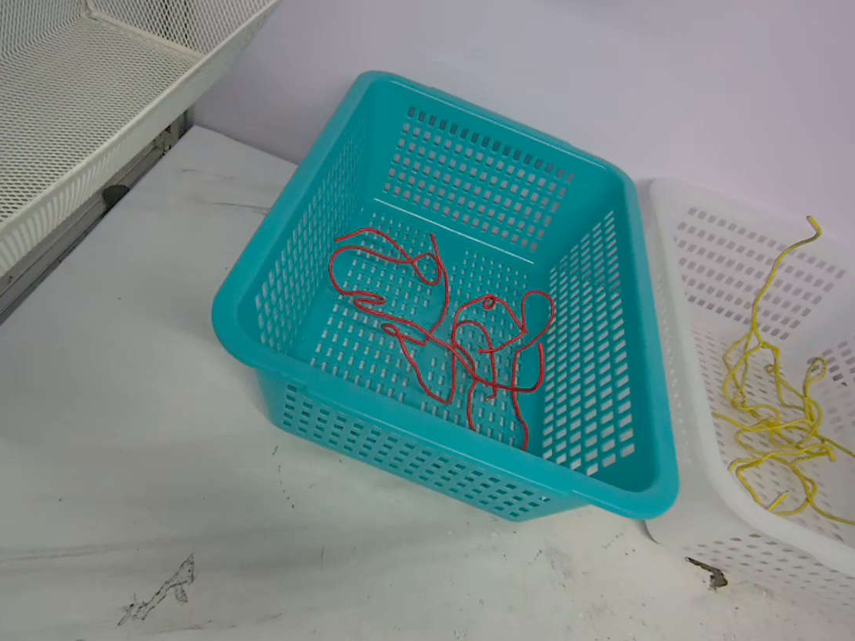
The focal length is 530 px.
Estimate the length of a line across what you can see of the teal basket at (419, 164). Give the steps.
Physical span ≈ 26.0 cm
Edge pixels: (263, 221), (664, 382)
Span in pixels = sqrt((664 - 263)^2 + (382 - 221)^2) = 432 px
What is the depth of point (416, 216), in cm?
53.3
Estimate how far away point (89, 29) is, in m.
0.341
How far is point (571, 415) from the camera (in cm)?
37.5
